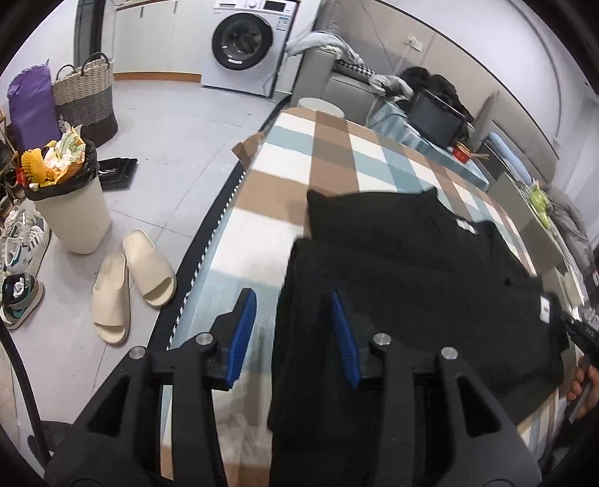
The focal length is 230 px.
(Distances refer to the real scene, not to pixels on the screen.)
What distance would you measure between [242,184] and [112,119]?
1.56 metres

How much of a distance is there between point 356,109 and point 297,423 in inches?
72.59

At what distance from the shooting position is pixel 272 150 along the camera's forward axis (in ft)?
1.07

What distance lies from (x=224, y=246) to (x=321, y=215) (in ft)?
0.35

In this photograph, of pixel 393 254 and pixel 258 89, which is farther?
pixel 258 89

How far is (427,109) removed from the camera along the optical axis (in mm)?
963

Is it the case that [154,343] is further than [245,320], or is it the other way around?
[154,343]

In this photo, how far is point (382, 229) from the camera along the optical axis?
0.26 metres

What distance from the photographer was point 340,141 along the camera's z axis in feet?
1.36

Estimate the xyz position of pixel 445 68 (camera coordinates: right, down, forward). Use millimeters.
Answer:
(1657, -1935, 1631)

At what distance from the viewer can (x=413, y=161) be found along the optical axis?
47.4 centimetres

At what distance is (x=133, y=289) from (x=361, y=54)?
258.6 cm

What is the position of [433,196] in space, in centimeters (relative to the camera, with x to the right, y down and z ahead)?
(23.9, -8.2, 35.8)

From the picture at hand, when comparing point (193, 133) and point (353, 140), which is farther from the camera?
point (193, 133)

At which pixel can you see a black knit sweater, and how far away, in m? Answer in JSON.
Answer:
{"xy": [412, 270], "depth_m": 0.218}

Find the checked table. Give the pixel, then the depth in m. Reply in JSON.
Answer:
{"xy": [329, 149], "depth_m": 0.378}

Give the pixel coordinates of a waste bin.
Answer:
(70, 198)

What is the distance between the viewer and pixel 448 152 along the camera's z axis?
1079 millimetres

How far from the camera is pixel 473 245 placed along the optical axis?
1.043 feet

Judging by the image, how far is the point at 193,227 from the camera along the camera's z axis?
874mm
